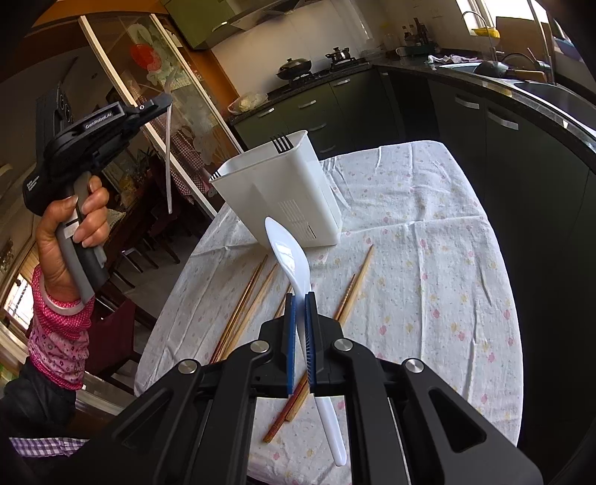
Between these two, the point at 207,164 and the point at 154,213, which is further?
the point at 154,213

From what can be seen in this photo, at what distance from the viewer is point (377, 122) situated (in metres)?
1.596

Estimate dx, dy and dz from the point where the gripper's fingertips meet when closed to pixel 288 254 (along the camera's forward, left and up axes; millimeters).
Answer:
(0, 5, 32)

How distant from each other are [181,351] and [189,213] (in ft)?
5.739

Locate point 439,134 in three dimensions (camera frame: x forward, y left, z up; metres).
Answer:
(0.824, -0.665, 0.518)

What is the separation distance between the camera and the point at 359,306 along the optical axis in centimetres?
24.8

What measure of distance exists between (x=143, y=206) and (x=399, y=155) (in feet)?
6.944

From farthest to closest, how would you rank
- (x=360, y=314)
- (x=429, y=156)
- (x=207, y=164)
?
(x=207, y=164), (x=429, y=156), (x=360, y=314)

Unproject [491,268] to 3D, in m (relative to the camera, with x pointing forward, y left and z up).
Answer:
(0.187, -0.218, -0.025)

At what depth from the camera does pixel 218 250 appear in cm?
46.2

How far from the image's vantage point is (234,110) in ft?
5.460

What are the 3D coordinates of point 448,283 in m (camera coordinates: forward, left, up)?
(0.210, -0.167, -0.041)

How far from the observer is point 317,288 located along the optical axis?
29.1cm

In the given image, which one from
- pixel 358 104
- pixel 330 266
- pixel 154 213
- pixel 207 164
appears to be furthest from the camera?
pixel 154 213

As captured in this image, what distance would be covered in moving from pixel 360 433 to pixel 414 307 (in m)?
0.207

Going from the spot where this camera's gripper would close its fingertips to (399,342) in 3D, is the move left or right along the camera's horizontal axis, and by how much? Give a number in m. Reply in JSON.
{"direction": "right", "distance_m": 0.102}

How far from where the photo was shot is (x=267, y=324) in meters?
0.095

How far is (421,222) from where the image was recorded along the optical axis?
0.903ft

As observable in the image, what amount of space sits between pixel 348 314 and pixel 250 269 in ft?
0.621

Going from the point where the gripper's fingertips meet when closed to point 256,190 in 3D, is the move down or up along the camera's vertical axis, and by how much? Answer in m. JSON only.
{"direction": "up", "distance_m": 0.106}

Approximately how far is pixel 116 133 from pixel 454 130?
995mm

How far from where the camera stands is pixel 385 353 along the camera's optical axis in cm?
19.7

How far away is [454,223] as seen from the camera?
0.249 m

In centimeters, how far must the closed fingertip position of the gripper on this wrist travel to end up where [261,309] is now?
19.2

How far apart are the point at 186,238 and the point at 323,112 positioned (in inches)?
75.35

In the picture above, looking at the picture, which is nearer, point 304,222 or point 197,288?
point 304,222
